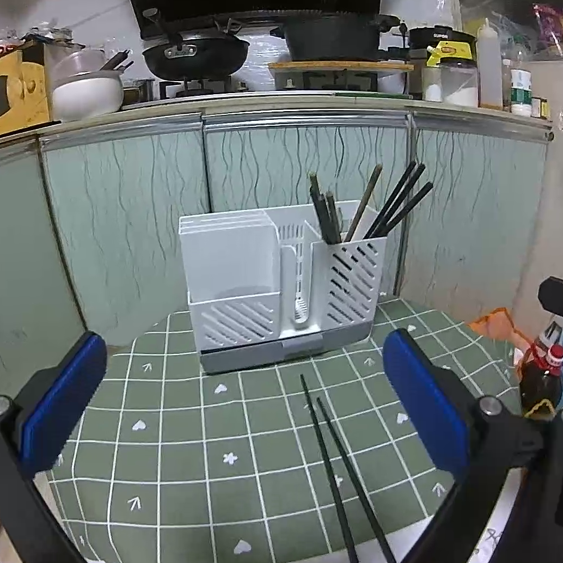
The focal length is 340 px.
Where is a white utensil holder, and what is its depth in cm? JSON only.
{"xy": [282, 286], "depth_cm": 38.2}
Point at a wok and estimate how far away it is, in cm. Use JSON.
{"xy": [195, 54], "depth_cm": 78.3}
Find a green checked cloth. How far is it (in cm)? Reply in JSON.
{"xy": [200, 449], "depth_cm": 30.0}
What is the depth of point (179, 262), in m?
0.82
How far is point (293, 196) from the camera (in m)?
0.72
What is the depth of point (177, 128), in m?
0.69
